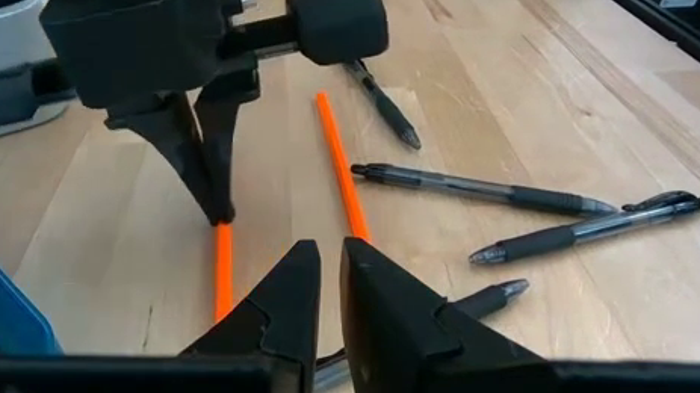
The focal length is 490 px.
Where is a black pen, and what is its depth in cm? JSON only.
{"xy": [525, 197], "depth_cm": 26.3}
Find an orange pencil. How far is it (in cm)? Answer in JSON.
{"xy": [339, 162], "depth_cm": 29.4}
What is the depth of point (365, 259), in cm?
9.1
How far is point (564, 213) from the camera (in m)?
0.26
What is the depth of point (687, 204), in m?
0.25
